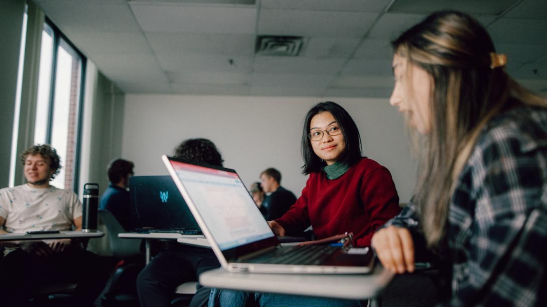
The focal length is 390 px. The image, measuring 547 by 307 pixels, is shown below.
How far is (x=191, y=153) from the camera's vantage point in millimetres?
2305

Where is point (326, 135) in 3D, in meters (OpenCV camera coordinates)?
(0.22, -0.07, 1.63)

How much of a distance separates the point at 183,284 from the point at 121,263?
0.75 meters

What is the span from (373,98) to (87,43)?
4376mm

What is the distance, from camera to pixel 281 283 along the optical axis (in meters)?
0.65

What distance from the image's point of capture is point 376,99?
21.7 ft

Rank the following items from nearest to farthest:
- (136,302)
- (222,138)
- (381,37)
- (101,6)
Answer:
1. (136,302)
2. (101,6)
3. (381,37)
4. (222,138)

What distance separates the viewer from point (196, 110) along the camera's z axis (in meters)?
6.40

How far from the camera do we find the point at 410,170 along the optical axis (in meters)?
6.57

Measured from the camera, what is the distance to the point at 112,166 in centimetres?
371

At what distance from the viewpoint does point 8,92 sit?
10.7 ft

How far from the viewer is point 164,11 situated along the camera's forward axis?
3.61 metres

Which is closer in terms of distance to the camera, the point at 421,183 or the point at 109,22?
the point at 421,183

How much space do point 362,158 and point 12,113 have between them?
10.3 feet

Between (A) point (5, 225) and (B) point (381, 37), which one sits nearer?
(A) point (5, 225)

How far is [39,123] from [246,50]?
7.71ft

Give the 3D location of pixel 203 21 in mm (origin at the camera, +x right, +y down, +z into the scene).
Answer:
(-682, -1286, 3828)

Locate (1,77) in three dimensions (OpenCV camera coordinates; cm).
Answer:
(-218, -61, 315)

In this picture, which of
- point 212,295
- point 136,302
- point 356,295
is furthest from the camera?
point 136,302

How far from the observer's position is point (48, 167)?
267cm

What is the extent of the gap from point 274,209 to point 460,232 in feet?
8.80

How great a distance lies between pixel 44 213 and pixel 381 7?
3172 millimetres

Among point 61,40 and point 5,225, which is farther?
point 61,40
